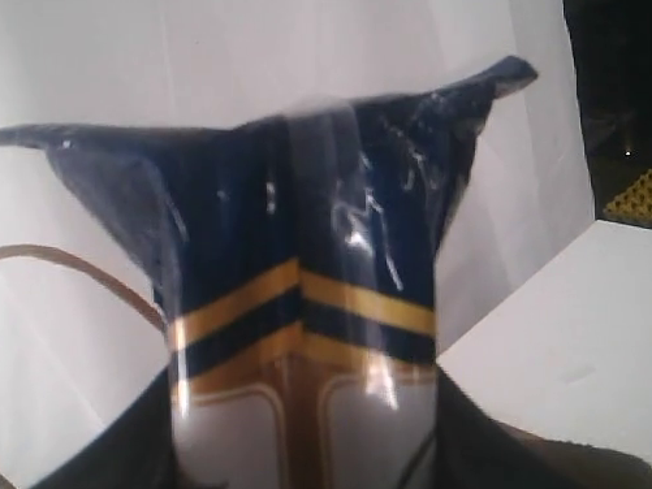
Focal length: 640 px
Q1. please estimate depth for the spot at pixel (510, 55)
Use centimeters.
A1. About 75.0 cm

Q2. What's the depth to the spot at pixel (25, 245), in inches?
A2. About 18.4 in

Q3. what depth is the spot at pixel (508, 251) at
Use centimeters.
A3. About 82.6 cm

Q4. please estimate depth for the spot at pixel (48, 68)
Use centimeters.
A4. About 44.8 cm

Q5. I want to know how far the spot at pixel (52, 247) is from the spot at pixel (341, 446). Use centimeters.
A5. About 44.2 cm

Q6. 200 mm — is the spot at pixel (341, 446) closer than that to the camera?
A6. Yes

